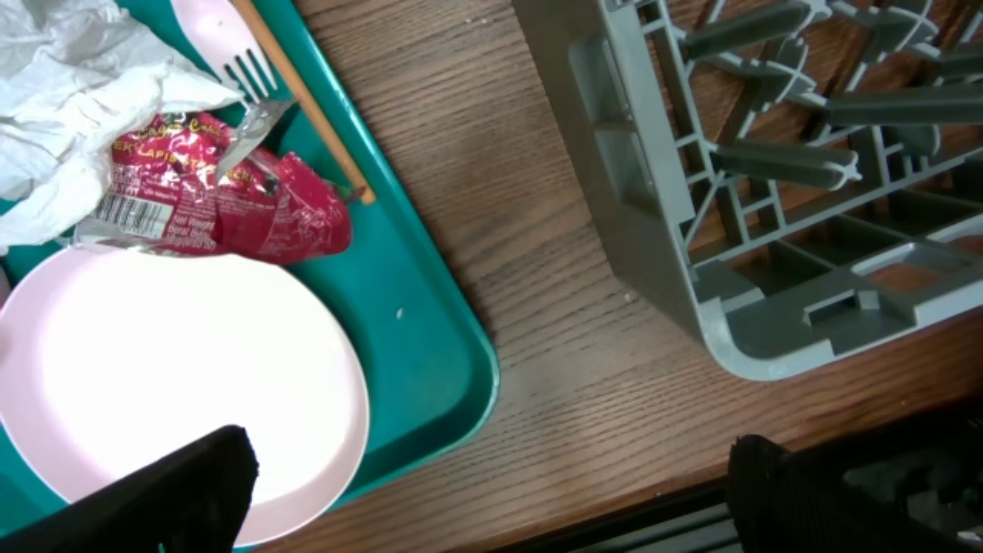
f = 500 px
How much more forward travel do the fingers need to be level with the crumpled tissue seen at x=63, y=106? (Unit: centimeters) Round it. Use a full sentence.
The forward offset of the crumpled tissue seen at x=63, y=106 from the gripper's fingertips along the gripper's axis is 13 cm.
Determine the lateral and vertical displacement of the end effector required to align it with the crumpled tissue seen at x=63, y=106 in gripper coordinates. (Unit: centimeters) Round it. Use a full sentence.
The in-plane displacement from the gripper axis to the crumpled tissue seen at x=63, y=106 amounts to 17 cm left and 5 cm up.
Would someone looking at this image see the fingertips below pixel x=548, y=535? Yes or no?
No.
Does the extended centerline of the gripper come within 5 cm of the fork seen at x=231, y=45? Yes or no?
No.
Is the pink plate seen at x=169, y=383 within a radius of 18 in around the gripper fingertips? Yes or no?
Yes.
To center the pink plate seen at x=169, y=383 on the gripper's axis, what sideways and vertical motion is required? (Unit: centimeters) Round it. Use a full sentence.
In the gripper frame, pointing the fingers straight at the pink plate seen at x=169, y=383 calls for a shift of 18 cm left and 10 cm down.
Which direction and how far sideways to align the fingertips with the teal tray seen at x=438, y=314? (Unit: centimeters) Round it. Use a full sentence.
Measured sideways from the fingers, the position of the teal tray seen at x=438, y=314 is 3 cm left.
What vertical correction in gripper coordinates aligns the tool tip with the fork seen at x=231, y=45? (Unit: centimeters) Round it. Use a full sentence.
In the gripper frame, the vertical correction needed to align with the fork seen at x=231, y=45 is 7 cm up.
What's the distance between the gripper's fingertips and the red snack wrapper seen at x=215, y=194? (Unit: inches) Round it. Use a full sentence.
The red snack wrapper seen at x=215, y=194 lies roughly 8 in from the fingertips.
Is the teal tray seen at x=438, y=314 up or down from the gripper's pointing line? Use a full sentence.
In the gripper's own frame, pointing straight at the teal tray seen at x=438, y=314 requires the gripper to move down.
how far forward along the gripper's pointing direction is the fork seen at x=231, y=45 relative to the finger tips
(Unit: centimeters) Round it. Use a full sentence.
Counting only the direction the gripper points, the fork seen at x=231, y=45 is ahead of the jaw tips by 17 cm.
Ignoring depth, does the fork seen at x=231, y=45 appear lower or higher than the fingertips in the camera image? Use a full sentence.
The fork seen at x=231, y=45 is higher in the camera image.
